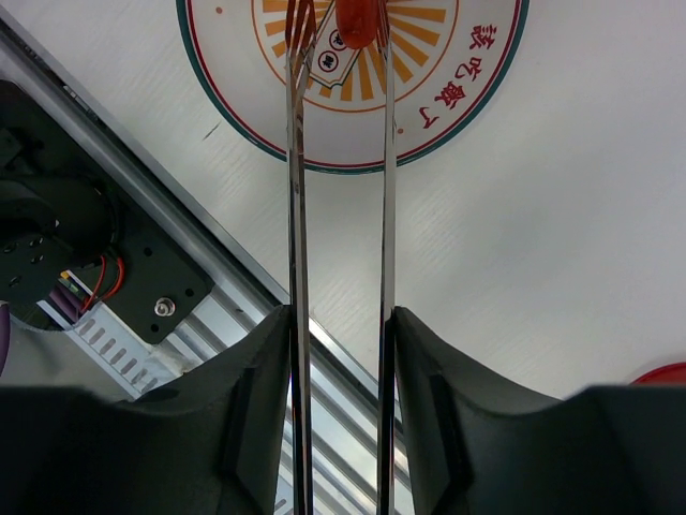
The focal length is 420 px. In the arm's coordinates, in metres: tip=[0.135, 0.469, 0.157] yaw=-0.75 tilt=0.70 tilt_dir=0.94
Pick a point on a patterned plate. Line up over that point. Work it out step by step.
Patterned plate: pixel (453, 45)
Spot straight below the gripper: (366, 254)
Gap right in the image ≈ 0.053 m
Gap up in the image ≈ 0.129 m
Image right, in the arm's axes = (cos(yaw), sin(yaw)) = (cos(-0.75), sin(-0.75)) = (0.732, -0.682)
Image up, in the arm's axes = (-sin(yaw), cos(yaw)) = (0.682, 0.732)
Move = gap right × image right + gap up × image up = 0.053 × (0.732, -0.682) + 0.129 × (0.682, 0.732) = (0.127, 0.058) m
Target = tip + move = (0.135, 0.469) + (0.127, 0.058) = (0.262, 0.527) m
Distance to move = √(0.127² + 0.058²) = 0.140 m
Lined up before the move (within 0.02 m)? 0.140 ≥ 0.02, so no
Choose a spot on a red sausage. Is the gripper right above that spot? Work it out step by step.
Red sausage: pixel (356, 15)
Spot straight below the gripper: (366, 254)
Gap right in the image ≈ -0.003 m
Gap up in the image ≈ 0.138 m
Image right, in the arm's axes = (cos(yaw), sin(yaw)) = (cos(-0.75), sin(-0.75)) = (0.732, -0.682)
Image up, in the arm's axes = (-sin(yaw), cos(yaw)) = (0.682, 0.732)
Move = gap right × image right + gap up × image up = -0.003 × (0.732, -0.682) + 0.138 × (0.682, 0.732) = (0.092, 0.103) m
Target = tip + move = (0.135, 0.469) + (0.092, 0.103) = (0.227, 0.572) m
Distance to move = √(0.092² + 0.103²) = 0.138 m
Lined up (within 0.02 m)? 0.138 ≥ 0.02, so no
